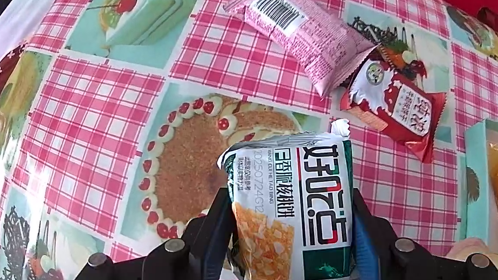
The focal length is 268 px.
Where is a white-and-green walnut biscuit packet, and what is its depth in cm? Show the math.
Position in the image: (292, 211)
Edge pixels: (234, 216), (352, 205)
Size in the image = √((352 - 234)² + (216 - 205)²) = 119 px
Physical size ≈ 4.4 cm
Depth = focal length · physical size / size in the image = 268 · 4.4 / 119 = 9.9 cm
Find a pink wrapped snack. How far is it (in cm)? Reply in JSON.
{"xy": [300, 28], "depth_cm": 17.7}
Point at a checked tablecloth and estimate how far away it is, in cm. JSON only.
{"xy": [113, 98], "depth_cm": 17.2}
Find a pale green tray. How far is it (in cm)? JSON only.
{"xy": [476, 175], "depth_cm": 17.8}
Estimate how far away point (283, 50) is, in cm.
21.0
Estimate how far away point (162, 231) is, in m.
0.145
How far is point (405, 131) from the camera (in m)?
0.179
